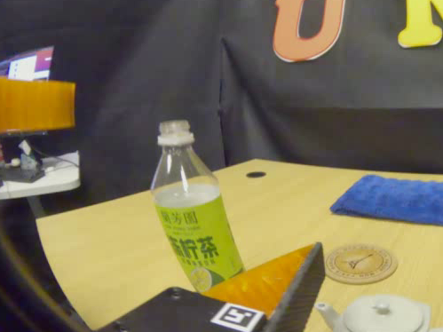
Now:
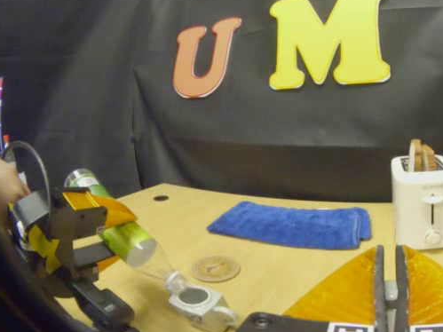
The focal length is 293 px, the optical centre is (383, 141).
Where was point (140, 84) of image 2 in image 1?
[230, 52]
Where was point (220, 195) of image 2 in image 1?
[330, 171]
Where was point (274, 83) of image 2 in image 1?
[405, 39]
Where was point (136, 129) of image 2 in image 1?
[223, 100]
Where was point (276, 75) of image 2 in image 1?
[407, 32]
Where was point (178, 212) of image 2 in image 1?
[282, 191]
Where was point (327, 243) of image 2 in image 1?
out of view
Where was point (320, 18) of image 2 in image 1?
out of view
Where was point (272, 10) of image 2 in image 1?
out of view
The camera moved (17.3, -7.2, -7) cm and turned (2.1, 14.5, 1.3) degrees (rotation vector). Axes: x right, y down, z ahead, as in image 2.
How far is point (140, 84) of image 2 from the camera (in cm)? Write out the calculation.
In image 1: (230, 52)
Lens distortion: too large to triangulate
Depth by eye ~ 84.0 cm
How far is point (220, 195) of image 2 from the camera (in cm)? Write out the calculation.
In image 1: (330, 171)
Lens distortion: too large to triangulate
Depth by eye ~ 79.4 cm
